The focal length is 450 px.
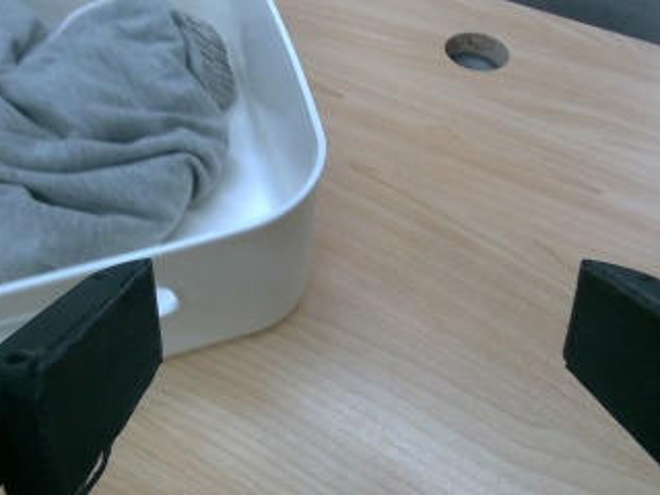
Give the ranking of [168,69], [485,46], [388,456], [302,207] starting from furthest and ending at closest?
[485,46]
[168,69]
[388,456]
[302,207]

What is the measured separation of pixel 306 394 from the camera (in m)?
0.200

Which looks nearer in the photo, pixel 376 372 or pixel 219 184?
pixel 376 372

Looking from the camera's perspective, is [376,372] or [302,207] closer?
[302,207]

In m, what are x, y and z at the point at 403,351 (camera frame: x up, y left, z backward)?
(-0.050, -0.035, -0.214)

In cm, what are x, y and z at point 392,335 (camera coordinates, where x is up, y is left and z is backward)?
(-4.3, -3.0, -21.8)

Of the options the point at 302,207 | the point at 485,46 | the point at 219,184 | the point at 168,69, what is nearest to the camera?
the point at 302,207

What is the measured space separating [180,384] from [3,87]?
0.511ft

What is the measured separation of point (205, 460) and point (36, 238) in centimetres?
12.2

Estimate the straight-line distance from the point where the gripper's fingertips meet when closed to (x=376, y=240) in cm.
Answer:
13.9

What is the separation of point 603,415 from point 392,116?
21.0 cm

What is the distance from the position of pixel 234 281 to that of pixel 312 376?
2.49 inches

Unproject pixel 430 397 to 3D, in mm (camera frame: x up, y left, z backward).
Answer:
(-67, -45, -203)

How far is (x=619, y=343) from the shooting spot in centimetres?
7.6

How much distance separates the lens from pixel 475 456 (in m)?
0.190

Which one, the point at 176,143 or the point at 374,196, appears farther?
the point at 374,196

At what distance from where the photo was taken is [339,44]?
348 mm

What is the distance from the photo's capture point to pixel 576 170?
283 millimetres

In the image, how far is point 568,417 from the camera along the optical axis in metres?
0.200

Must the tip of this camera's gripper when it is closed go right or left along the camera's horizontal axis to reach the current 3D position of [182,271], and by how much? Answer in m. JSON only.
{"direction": "left", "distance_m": 0.059}

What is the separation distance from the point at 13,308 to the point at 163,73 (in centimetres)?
14.7

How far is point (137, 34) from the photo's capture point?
0.798 feet

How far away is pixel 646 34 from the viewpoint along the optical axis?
4.600 ft

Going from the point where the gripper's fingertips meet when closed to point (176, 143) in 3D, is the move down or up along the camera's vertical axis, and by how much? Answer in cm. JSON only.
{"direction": "up", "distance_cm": 5.7}

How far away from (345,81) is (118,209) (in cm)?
18.9

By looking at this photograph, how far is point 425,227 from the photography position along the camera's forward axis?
0.255 meters

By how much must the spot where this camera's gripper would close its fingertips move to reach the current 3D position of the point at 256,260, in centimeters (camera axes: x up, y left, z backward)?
(0.1, 3.4, -5.5)
